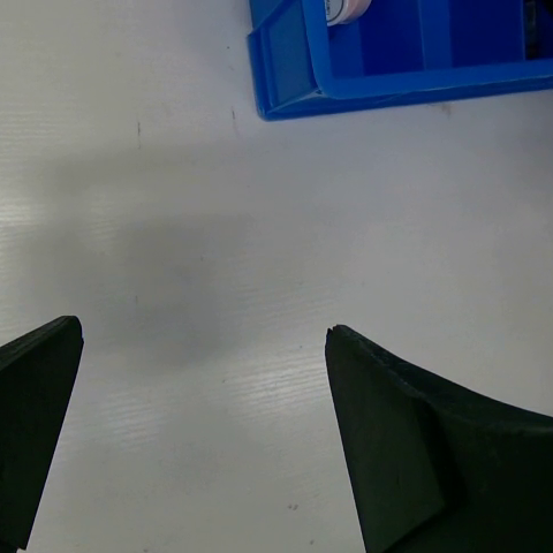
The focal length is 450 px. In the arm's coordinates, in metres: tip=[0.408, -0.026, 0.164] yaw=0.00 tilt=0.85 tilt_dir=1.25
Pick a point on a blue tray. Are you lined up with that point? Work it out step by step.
Blue tray: pixel (411, 51)
Where the gripper would land if lowered straight down: (131, 286)
Gap right in the picture ≈ 0.175 m
Gap up in the picture ≈ 0.153 m
Picture right, in the arm's axes = (cos(yaw), sin(yaw)) = (cos(0.00), sin(0.00)) = (1.000, 0.000)
Picture up, in the arm's axes = (-sin(yaw), cos(yaw)) = (0.000, 1.000)
Move = gap right * picture right + gap up * picture up = 0.175 * (1.000, 0.000) + 0.153 * (0.000, 1.000) = (0.175, 0.153) m
New position = tip + move = (0.408, -0.026) + (0.175, 0.153) = (0.583, 0.127) m
Distance to move = sqrt(0.175^2 + 0.153^2) = 0.232 m
Lined up (within 0.02 m)? 0.232 >= 0.02, so no
